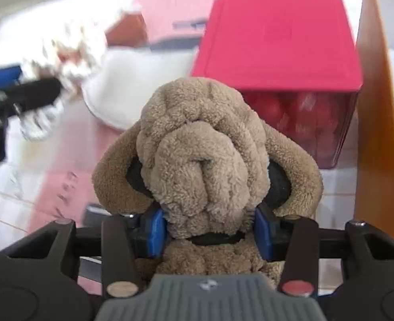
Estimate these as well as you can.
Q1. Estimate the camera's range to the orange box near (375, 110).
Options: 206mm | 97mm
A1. 206mm

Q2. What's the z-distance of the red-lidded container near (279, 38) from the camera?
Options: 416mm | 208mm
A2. 208mm

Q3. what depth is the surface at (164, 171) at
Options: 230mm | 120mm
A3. 120mm

